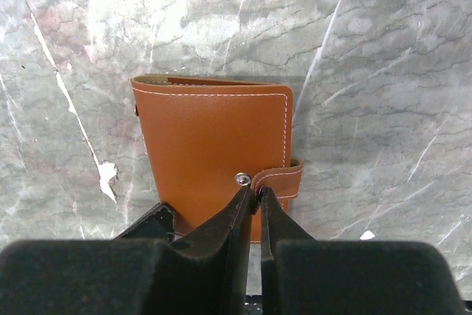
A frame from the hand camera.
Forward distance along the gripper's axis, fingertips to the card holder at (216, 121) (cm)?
1.9 cm.
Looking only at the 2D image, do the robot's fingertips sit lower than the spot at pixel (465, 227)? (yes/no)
No.
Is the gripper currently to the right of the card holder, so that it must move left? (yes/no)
Yes.
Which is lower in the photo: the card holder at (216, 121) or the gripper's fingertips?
The gripper's fingertips.
